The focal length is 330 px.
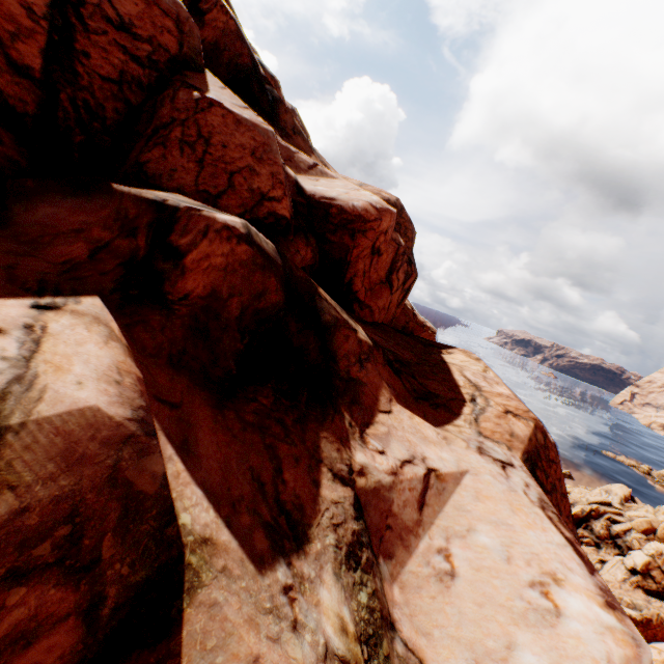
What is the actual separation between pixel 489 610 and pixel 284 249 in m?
11.1

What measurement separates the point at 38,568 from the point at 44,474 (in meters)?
0.82

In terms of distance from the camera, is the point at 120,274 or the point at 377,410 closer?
the point at 120,274

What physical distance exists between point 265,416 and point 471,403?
8.87 m

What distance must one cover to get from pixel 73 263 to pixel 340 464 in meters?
6.83

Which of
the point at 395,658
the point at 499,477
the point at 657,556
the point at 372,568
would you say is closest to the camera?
the point at 395,658

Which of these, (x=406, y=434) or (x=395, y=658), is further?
(x=406, y=434)

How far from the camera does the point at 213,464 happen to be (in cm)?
574

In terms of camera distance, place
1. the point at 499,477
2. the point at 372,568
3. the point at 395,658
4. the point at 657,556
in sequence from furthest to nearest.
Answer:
the point at 657,556
the point at 499,477
the point at 372,568
the point at 395,658

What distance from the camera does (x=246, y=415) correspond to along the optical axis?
23.6 ft

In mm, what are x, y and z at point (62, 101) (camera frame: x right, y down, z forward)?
(-7793, -6682, 9609)

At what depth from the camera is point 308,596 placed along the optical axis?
5176 millimetres

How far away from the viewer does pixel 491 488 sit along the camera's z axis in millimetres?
9359

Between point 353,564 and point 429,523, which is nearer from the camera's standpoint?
point 353,564

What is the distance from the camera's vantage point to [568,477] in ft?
158

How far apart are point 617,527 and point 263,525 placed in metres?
40.1

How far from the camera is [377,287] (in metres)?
17.7

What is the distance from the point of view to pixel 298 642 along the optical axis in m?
4.45

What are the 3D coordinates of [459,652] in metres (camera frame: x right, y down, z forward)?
(2.38, 6.00, 6.23)

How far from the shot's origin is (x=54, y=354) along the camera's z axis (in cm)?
421

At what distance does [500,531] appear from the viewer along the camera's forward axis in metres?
8.26

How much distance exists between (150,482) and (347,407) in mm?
5955

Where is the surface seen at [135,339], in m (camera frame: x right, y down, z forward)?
(-3.84, 0.15, 6.48)
